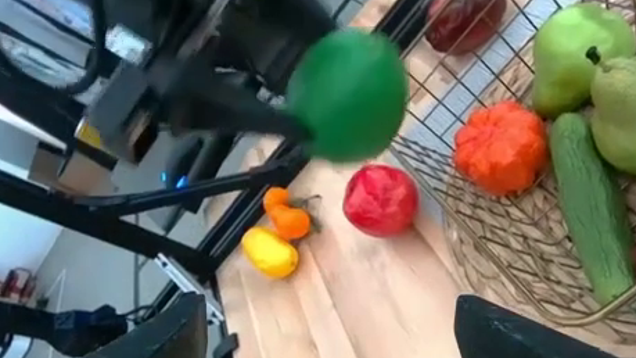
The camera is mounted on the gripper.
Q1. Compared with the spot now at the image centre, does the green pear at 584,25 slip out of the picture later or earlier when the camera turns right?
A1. later

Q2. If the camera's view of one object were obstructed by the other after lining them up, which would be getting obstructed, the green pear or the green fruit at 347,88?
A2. the green pear

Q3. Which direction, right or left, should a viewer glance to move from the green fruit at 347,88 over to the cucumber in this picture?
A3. right

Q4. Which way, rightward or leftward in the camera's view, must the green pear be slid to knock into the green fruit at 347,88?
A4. leftward

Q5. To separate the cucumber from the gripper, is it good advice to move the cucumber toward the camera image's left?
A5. no

